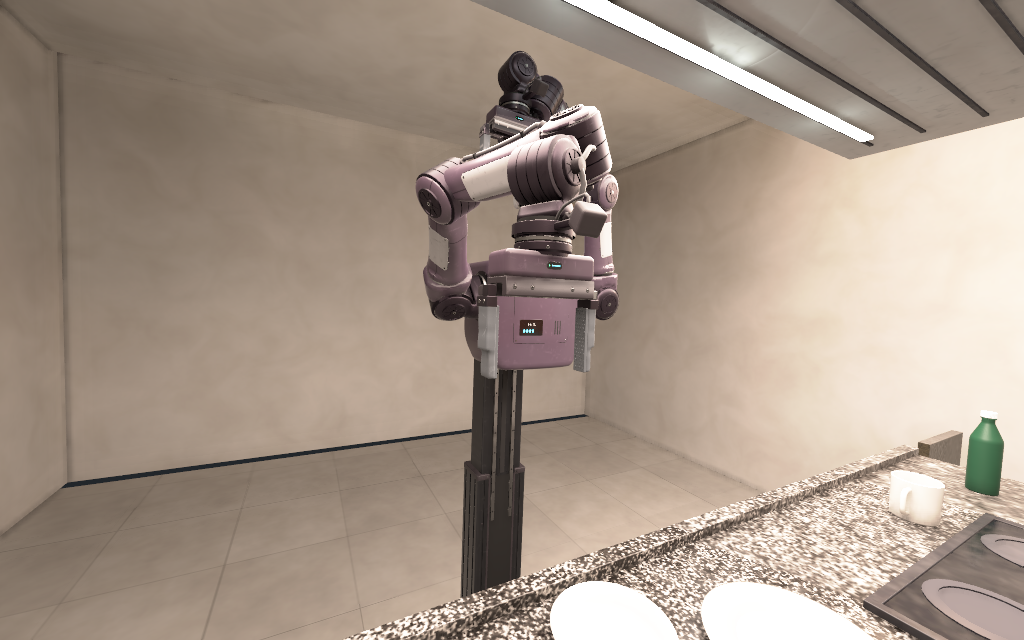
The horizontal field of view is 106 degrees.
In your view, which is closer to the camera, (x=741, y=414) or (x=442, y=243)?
(x=442, y=243)

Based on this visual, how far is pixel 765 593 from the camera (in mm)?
689

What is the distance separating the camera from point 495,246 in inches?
168.78

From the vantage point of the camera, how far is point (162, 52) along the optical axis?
2560 mm

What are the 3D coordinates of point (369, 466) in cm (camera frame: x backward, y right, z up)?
(-326.4, -119.6, -122.9)

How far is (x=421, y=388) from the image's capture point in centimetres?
399.9

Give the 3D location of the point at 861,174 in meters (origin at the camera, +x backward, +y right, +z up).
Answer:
(-2.526, 2.269, 0.945)

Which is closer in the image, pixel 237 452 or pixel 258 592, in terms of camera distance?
pixel 258 592

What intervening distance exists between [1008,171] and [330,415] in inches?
189.83

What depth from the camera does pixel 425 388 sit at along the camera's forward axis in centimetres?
401.9

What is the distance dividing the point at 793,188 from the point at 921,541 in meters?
2.73

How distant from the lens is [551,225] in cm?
39.2

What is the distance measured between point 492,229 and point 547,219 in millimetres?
3968

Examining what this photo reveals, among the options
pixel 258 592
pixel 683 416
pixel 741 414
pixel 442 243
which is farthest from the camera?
pixel 683 416

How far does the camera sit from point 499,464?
1.18 meters

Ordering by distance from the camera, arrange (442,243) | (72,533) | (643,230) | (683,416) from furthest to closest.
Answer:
(643,230), (683,416), (72,533), (442,243)

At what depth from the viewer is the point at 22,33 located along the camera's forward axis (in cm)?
234.0

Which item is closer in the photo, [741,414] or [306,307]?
[741,414]

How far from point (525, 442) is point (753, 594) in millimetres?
3357

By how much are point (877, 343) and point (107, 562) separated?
14.968 feet

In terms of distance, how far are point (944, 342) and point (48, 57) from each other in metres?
5.83

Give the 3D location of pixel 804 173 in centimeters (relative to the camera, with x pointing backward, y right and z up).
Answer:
(-281.6, 211.7, 106.0)

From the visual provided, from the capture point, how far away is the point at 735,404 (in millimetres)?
3254
